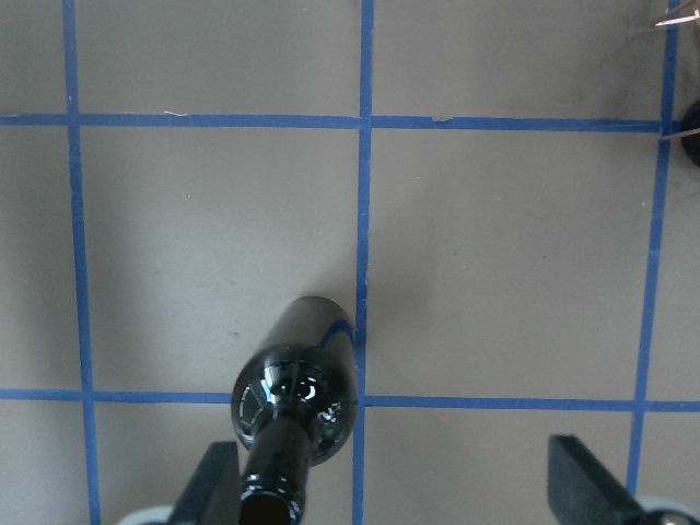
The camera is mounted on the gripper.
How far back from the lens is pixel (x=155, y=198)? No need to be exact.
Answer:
Approximately 42 cm.
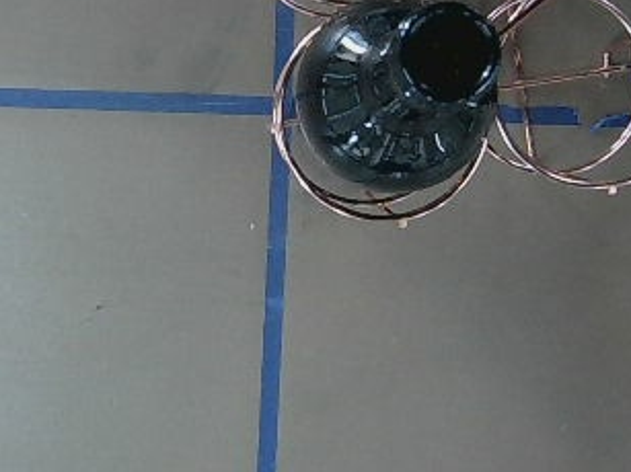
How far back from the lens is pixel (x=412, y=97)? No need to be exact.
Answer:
Approximately 24 cm.
